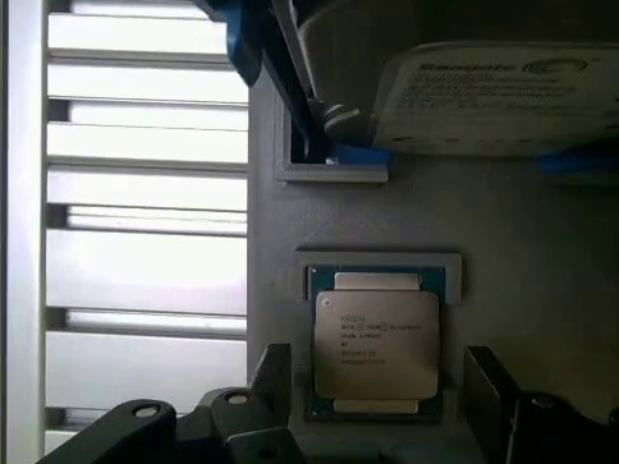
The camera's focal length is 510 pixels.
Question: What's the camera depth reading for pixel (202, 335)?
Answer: 19.5cm

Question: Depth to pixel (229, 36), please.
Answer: 5.1cm

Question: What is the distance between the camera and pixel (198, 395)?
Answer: 19.7cm

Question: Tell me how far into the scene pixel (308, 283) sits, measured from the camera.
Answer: 17.5cm

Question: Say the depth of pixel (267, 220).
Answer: 18.3cm

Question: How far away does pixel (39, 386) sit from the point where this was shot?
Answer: 20.1cm

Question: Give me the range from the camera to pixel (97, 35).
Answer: 18.8cm

